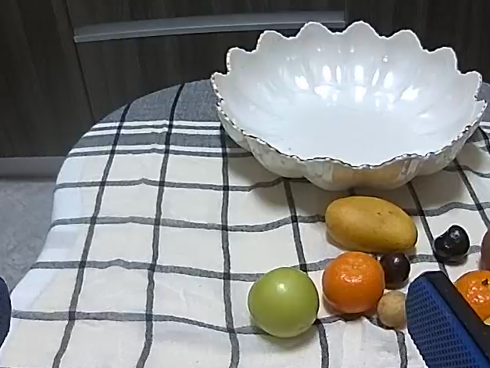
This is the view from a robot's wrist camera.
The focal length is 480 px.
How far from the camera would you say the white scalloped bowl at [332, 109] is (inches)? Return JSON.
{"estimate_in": 21.4}
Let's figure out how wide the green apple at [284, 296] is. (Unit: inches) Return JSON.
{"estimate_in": 1.8}
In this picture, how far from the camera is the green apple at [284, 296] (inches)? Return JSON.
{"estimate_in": 11.6}
